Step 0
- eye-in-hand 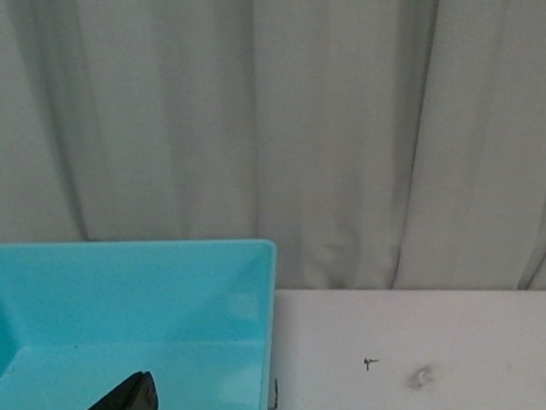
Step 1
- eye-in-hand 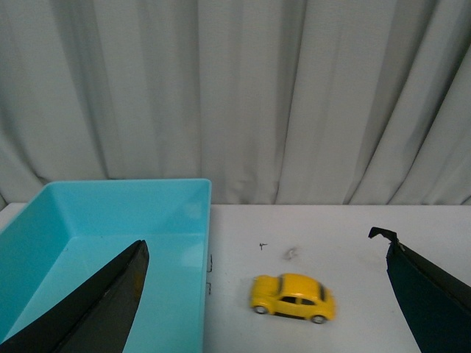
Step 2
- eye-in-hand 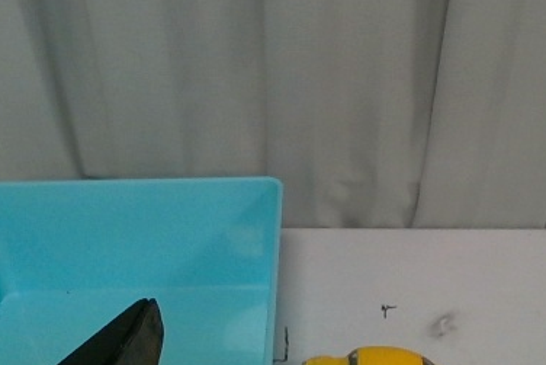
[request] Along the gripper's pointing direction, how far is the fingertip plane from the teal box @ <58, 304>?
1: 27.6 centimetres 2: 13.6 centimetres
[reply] 1: 27.6 centimetres
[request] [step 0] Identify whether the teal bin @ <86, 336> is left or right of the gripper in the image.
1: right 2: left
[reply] 2: left
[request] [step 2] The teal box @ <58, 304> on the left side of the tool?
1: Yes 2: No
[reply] 1: Yes
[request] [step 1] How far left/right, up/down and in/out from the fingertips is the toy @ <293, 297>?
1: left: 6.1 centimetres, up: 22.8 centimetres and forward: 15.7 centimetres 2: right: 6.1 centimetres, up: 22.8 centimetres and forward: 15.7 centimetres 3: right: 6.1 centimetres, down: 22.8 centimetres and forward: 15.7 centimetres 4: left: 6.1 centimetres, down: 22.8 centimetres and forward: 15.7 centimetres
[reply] 3: right: 6.1 centimetres, down: 22.8 centimetres and forward: 15.7 centimetres
